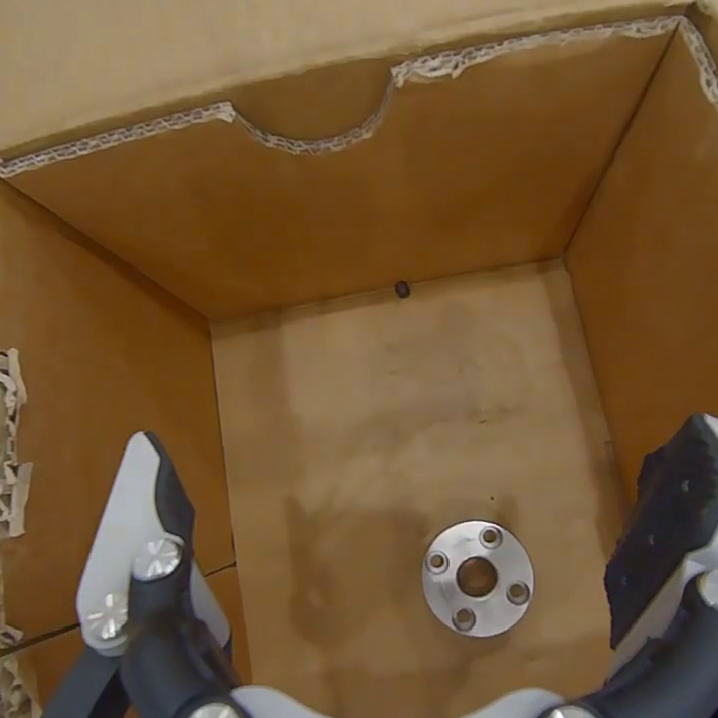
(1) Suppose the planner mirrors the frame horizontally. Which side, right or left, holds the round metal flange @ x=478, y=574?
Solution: left
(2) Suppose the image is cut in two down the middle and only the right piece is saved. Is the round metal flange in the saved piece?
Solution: yes
